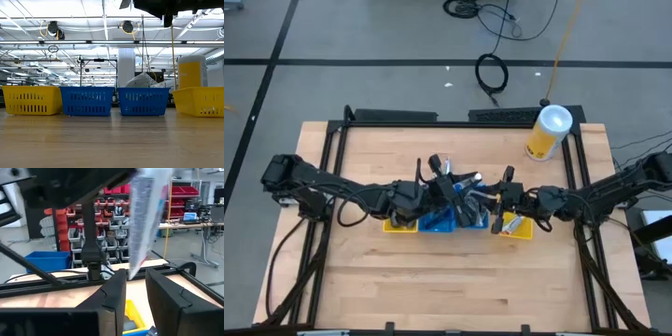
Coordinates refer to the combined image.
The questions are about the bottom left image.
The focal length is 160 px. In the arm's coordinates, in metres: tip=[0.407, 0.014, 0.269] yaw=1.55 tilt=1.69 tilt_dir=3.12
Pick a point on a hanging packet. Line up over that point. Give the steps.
Hanging packet: pixel (147, 211)
Spot straight below the gripper: (135, 274)
Gap right in the image ≈ 0.009 m
Gap up in the image ≈ 0.000 m
Image right, in the arm's axes = (cos(yaw), sin(yaw)) = (cos(1.55), sin(1.55)) = (0.021, 1.000)
Image up, in the arm's axes = (-sin(yaw), cos(yaw)) = (-1.000, 0.021)
Move = gap right · image right + gap up · image up = 0.009 · (0.021, 1.000) + 0.000 · (-1.000, 0.021) = (0.000, 0.009) m
Target = tip + move = (0.407, 0.014) + (0.000, 0.009) = (0.407, 0.023) m
Distance to move = √(0.000² + 0.009²) = 0.009 m
Lined up before moving (within 0.02 m)? 0.009 < 0.02, so yes
